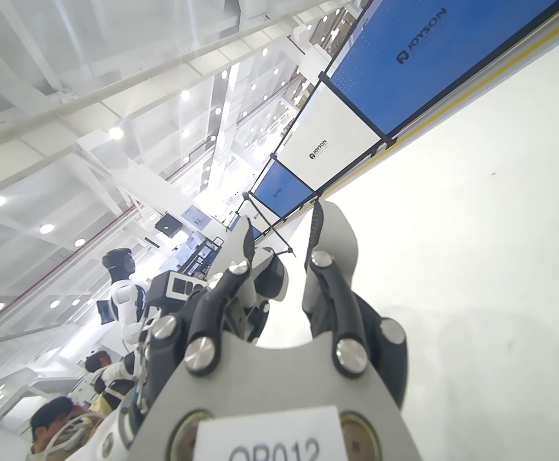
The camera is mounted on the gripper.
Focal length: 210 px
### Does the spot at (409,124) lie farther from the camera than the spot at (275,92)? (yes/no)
No

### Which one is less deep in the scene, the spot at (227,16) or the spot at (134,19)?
The spot at (134,19)

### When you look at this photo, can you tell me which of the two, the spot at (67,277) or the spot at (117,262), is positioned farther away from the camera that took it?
The spot at (67,277)

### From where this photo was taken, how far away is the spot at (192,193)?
26.4 feet

